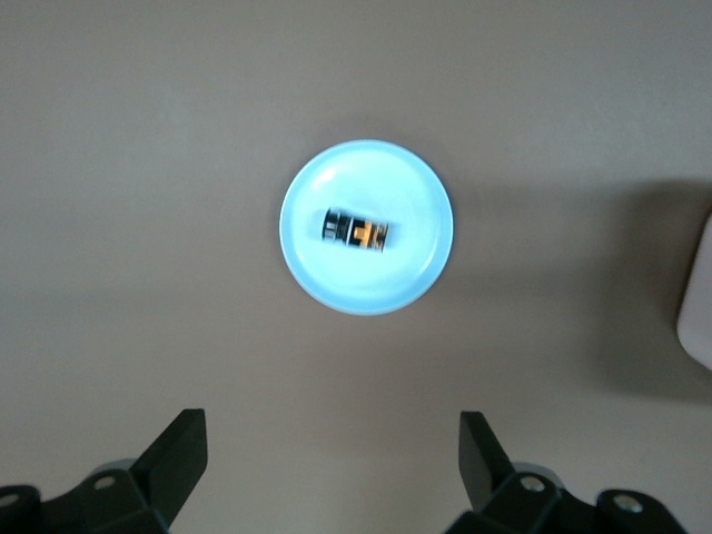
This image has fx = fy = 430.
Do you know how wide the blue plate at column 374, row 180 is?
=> About 18.4cm.
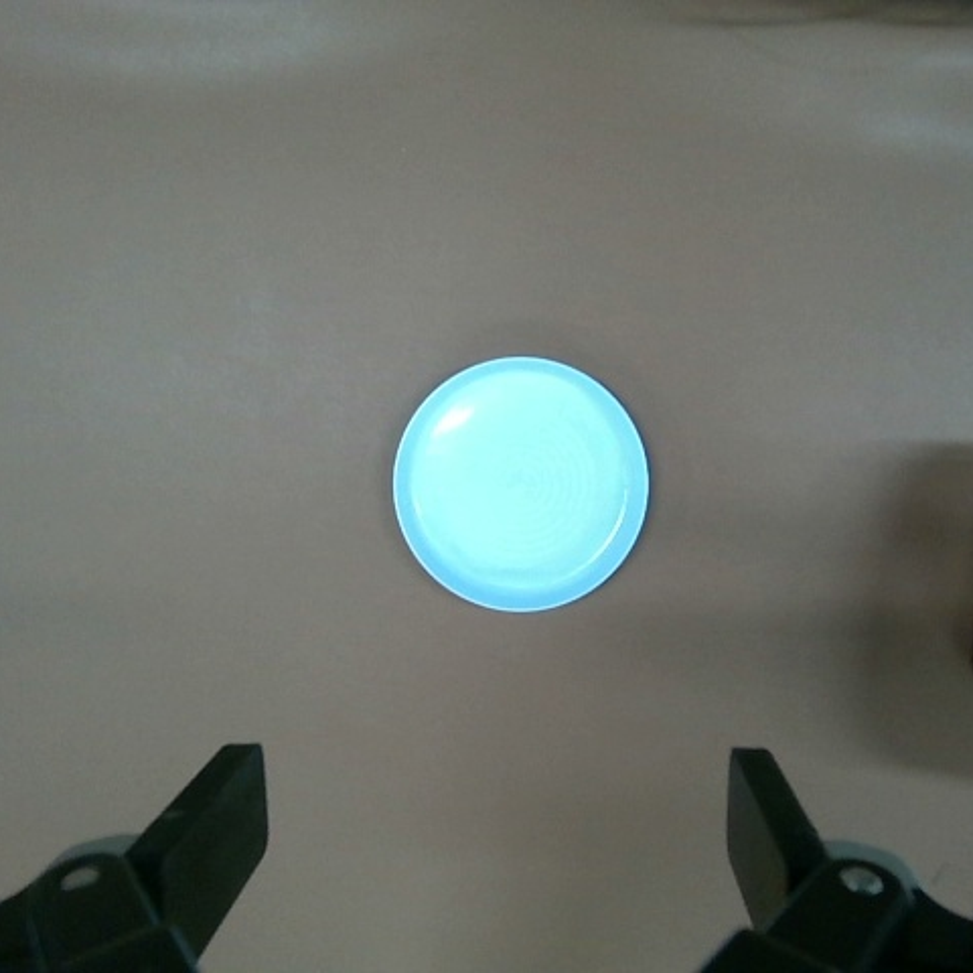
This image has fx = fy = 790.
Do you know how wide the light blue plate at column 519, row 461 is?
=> About 18.5cm.
